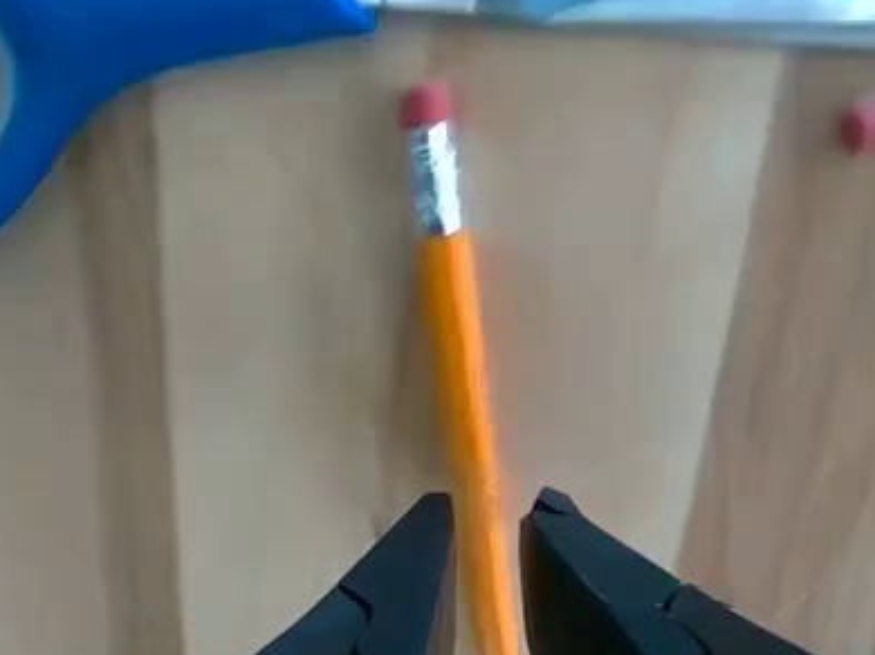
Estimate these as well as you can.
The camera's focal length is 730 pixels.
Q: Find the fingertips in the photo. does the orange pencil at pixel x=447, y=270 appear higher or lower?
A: The orange pencil at pixel x=447, y=270 is higher in the photo.
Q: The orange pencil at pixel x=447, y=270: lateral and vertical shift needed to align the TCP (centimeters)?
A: 1 centimeter to the left and 4 centimeters up to line up with the orange pencil at pixel x=447, y=270.
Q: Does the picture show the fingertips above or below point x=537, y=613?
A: In the picture, the fingertips are above point x=537, y=613.
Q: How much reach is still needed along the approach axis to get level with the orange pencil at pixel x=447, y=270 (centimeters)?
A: That'd be 1 centimeter.
